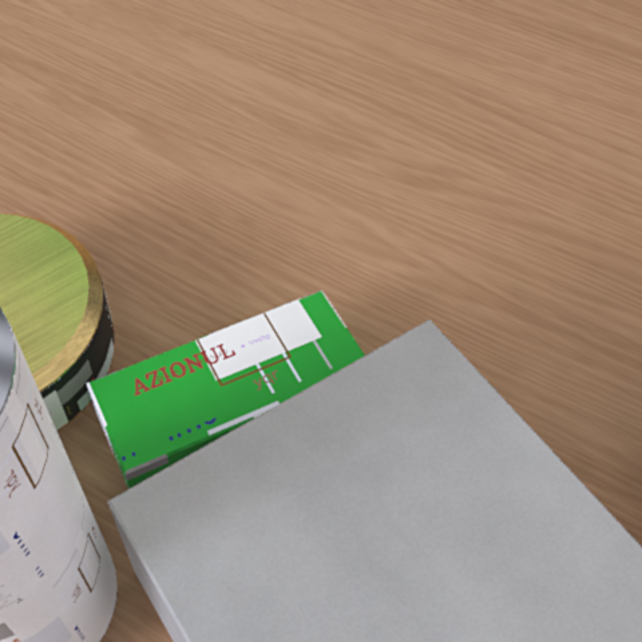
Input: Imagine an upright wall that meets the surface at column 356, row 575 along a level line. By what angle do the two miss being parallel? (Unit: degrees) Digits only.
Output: 90
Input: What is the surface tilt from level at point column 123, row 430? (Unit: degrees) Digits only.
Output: 0
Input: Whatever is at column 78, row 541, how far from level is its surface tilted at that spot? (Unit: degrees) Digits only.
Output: 90
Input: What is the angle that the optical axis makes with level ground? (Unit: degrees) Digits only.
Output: 54
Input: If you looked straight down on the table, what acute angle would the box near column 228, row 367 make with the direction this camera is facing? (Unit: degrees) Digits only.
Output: 58
